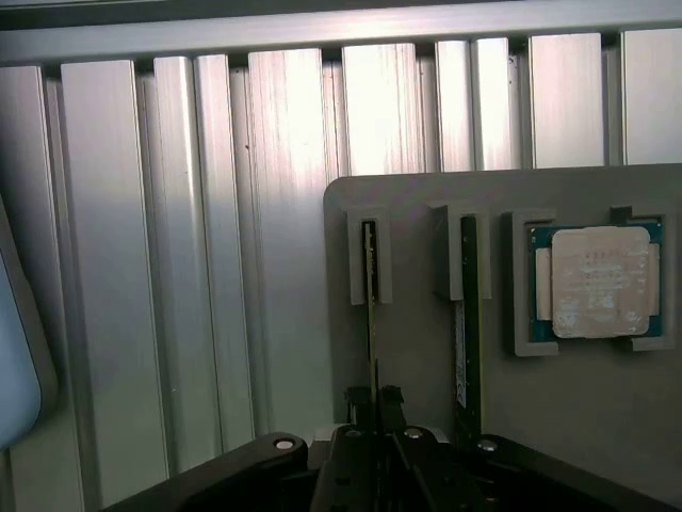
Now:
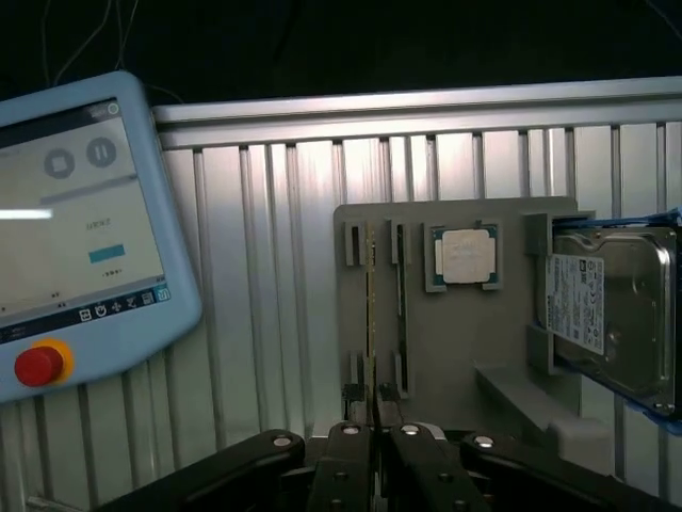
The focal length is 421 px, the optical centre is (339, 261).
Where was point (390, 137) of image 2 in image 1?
[437, 41]
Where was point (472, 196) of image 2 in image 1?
[602, 160]
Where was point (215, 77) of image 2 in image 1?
hidden
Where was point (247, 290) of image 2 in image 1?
[153, 348]
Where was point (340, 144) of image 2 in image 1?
[337, 56]
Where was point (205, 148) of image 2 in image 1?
[65, 64]
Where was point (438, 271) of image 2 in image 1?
[541, 313]
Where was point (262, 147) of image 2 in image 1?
[181, 62]
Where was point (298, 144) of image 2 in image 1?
[254, 56]
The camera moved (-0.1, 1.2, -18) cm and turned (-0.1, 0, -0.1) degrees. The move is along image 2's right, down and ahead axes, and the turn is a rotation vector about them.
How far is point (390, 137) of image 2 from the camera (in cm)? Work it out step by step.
In image 1: (437, 41)
Lens distortion: small
Without the rotation = (437, 41) rotated by (0.1, 0, 0.1) degrees = (437, 40)
Shift in y = 40 - 137 = -97 px
Pixels from centre = 40 - 261 = -221 px
Depth = (focal length × move down - pixels from centre × move ahead) / shift = (421 × 1.2 - (-221) × (-18)) / (-97) = (505.2 - 3978) / (-97) = -3472.8 / (-97) = 35.8 cm
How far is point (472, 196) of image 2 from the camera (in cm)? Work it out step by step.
In image 1: (602, 160)
Lens distortion: small
Without the rotation = (602, 160) rotated by (0.1, 0, 0.1) degrees = (602, 160)
Shift in x = 602 - 472 = 130 px
Pixels from centre = 602 - 339 = 263 px
Depth = (focal length × move right - pixels from centre × move ahead) / shift = (421 × (-0.1) - 263 × (-18)) / 130 = (-42.1 - (-4734)) / 130 = 4691.9 / 130 = 36.1 cm
